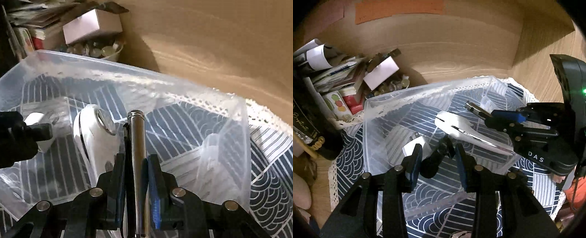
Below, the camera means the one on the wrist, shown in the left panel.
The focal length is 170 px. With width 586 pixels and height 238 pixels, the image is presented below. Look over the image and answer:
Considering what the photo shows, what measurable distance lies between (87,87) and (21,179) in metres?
0.158

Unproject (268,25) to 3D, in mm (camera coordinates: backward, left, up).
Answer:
(-168, -175, 130)

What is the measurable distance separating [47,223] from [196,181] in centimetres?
14.8

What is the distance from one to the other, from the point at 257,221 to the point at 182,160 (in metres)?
0.116

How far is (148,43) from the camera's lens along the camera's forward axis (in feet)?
0.904

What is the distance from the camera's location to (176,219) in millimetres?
66

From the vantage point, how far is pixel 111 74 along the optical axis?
0.736 feet

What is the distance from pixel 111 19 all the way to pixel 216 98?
0.201 meters

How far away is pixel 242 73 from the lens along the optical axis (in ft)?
0.785

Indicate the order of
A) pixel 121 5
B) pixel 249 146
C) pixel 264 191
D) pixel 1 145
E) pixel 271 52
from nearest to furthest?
pixel 1 145
pixel 249 146
pixel 264 191
pixel 271 52
pixel 121 5

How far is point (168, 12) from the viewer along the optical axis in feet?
0.734

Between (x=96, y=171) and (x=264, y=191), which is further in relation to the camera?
(x=264, y=191)

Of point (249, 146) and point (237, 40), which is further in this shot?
point (237, 40)

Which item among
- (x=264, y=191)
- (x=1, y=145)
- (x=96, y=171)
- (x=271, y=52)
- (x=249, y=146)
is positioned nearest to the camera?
(x=1, y=145)

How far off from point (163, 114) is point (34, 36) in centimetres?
24.2

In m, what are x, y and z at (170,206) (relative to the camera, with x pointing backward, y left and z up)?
(-0.073, -0.012, -0.041)

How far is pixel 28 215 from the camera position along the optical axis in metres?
0.054

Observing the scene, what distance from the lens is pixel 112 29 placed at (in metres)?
0.240

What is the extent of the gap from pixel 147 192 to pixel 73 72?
0.667 feet

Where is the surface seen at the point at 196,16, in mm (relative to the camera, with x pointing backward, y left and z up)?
(-211, -76, 150)

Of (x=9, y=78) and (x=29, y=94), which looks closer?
(x=9, y=78)

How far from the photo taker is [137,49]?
0.290 m

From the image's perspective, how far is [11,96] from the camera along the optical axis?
162mm
